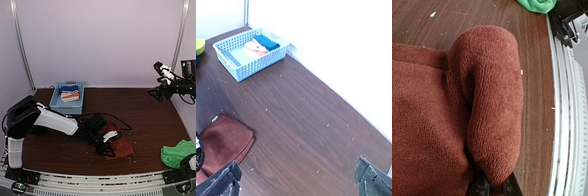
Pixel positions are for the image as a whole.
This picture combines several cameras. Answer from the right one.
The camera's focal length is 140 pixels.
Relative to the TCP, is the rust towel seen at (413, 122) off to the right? No
